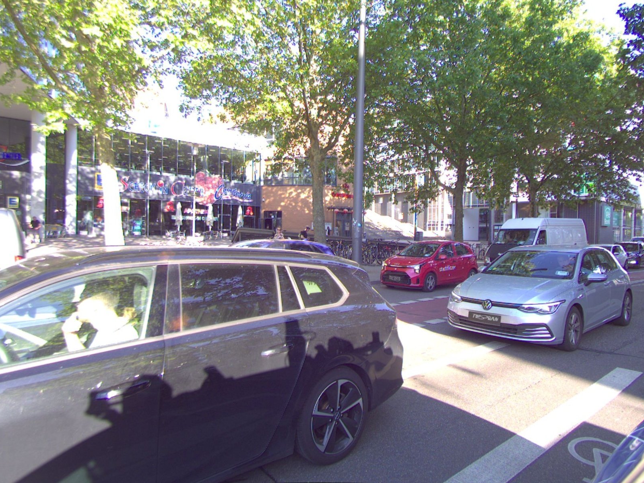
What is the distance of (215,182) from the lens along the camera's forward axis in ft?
141

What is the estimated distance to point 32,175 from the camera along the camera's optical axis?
87.4ft

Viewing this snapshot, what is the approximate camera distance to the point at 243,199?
4512 centimetres

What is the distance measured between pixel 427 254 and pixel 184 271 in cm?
1032

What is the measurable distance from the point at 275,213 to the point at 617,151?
34.0 meters

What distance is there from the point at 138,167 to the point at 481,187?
32.0 m

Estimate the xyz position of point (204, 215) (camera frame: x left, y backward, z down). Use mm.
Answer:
(12477, -42446, -2676)

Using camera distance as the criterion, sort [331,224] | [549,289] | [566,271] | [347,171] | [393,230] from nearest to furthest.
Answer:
[549,289]
[566,271]
[347,171]
[331,224]
[393,230]

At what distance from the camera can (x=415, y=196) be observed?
32.8 metres

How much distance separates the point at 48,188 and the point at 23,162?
4399 millimetres

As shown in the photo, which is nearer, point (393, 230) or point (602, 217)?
point (602, 217)

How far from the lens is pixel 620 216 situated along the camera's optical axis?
58.5m

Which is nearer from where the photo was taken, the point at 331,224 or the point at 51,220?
the point at 51,220

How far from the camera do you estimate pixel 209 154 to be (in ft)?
160

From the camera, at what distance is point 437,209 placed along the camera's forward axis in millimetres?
72778

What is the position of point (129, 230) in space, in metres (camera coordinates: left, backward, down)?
(18.51, -38.28, -1.08)

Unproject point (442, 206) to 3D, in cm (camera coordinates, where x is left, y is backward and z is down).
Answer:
(-2256, -7470, -626)

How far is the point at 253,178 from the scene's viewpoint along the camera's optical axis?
47.3m

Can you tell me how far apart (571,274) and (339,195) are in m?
39.8

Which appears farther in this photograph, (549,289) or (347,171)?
(347,171)

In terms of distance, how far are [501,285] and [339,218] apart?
39662 mm

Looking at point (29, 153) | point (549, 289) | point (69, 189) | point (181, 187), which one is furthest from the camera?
point (181, 187)

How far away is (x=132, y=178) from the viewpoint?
124 feet
